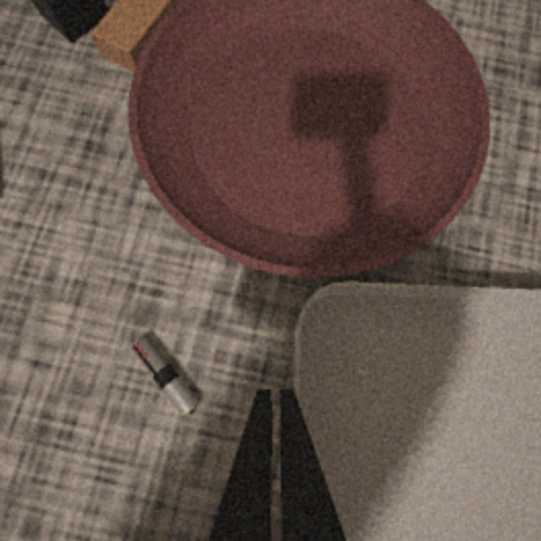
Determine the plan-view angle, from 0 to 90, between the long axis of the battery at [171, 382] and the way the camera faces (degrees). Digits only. 38
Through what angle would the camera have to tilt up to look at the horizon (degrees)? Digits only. 75
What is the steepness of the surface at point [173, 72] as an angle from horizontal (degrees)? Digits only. 38
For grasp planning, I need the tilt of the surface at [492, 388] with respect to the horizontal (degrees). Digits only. 0
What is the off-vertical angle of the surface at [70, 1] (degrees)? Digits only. 0
